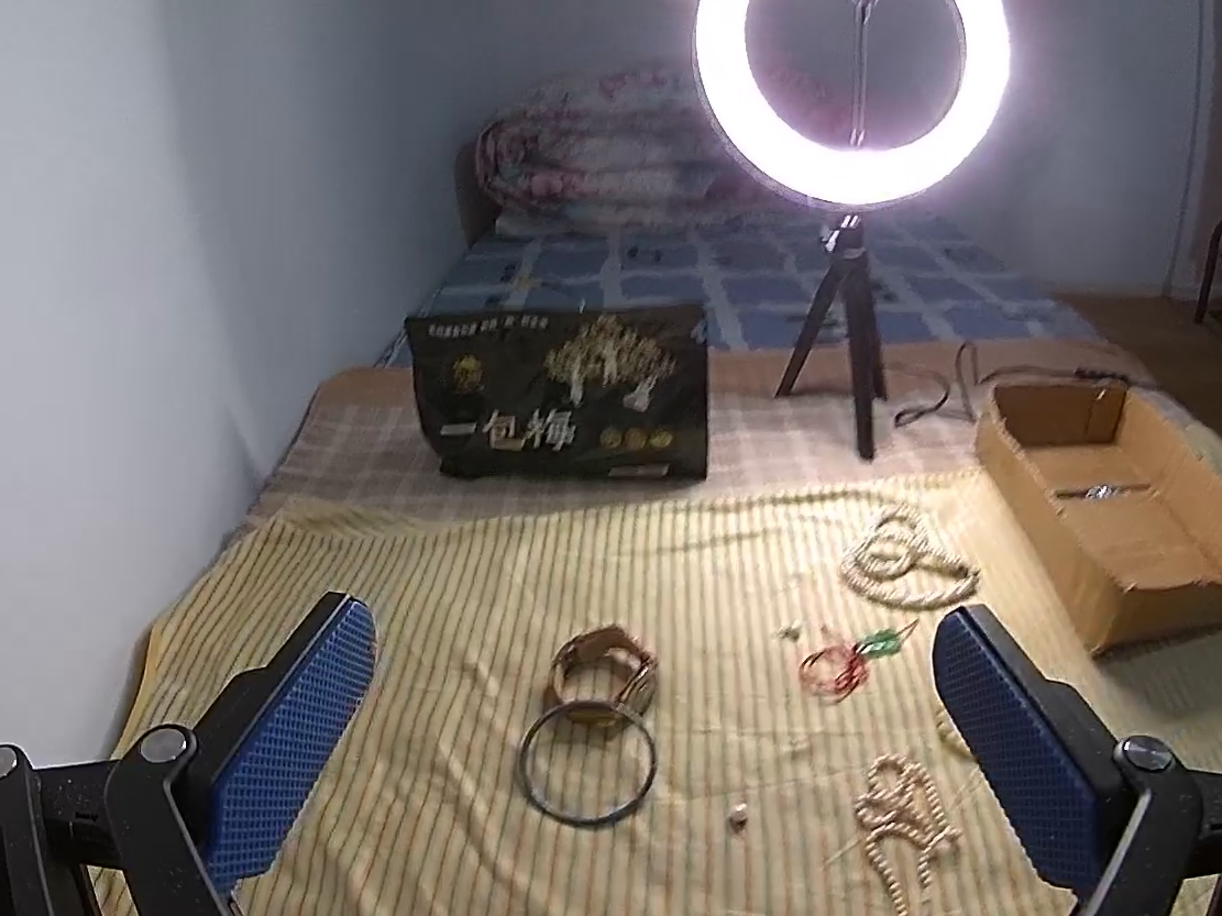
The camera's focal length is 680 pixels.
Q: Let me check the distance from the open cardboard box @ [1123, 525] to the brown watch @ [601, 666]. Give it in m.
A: 0.421 meters.
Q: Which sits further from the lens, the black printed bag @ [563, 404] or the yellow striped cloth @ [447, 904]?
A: The black printed bag.
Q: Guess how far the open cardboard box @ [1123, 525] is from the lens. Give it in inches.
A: 17.5 inches.
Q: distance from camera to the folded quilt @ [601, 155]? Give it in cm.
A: 121.5 centimeters.
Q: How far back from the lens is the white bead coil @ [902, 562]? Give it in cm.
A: 44.2 centimeters.
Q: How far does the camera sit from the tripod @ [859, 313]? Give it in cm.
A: 56.1 centimeters.
